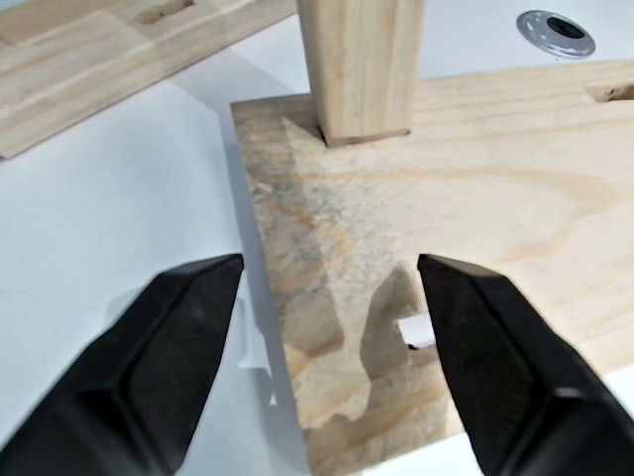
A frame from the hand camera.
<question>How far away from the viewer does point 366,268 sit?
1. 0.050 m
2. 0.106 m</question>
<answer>2</answer>
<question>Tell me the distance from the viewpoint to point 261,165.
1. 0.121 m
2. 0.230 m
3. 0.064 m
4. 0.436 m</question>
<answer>1</answer>
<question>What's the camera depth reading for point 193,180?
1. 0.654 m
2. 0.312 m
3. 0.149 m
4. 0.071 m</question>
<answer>3</answer>
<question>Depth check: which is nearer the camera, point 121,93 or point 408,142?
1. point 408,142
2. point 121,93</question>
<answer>1</answer>
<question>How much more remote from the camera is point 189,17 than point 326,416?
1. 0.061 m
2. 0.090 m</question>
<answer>2</answer>
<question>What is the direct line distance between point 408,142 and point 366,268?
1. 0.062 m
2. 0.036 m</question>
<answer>1</answer>
